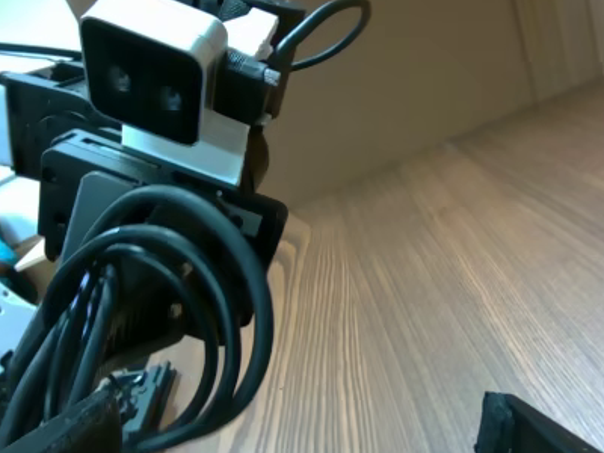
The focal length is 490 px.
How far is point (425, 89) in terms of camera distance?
0.842 m

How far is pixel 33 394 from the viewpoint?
0.455ft

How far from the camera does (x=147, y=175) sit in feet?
0.624

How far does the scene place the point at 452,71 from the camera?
83.0 centimetres

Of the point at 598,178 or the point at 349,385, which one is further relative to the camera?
the point at 598,178

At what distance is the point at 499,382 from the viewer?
0.375 meters

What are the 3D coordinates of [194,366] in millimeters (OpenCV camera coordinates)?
(-130, 169, 591)

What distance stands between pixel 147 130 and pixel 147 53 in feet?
0.109

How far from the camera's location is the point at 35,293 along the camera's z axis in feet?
8.259

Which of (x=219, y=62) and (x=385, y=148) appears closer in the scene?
(x=219, y=62)

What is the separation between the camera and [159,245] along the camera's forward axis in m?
0.167

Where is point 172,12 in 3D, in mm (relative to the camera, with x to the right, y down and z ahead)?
(-41, -68, 158)

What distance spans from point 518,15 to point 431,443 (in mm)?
718

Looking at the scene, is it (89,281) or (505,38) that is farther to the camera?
(505,38)

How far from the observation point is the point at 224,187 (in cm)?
20.4

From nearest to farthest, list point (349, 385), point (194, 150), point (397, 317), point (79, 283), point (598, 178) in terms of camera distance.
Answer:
point (79, 283) < point (194, 150) < point (349, 385) < point (397, 317) < point (598, 178)

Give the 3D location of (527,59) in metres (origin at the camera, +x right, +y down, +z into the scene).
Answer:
(0.381, -0.281, 0.823)

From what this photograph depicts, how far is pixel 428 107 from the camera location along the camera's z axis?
853 millimetres

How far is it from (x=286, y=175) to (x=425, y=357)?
533mm

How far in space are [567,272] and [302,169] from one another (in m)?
0.532

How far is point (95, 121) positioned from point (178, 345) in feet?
1.491

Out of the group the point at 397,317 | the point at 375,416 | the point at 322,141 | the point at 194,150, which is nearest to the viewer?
the point at 194,150

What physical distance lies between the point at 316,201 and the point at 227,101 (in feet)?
2.387
